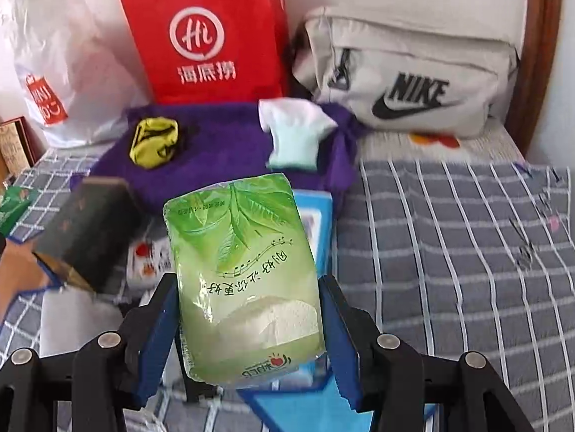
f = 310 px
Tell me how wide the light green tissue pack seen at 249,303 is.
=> 5 cm.
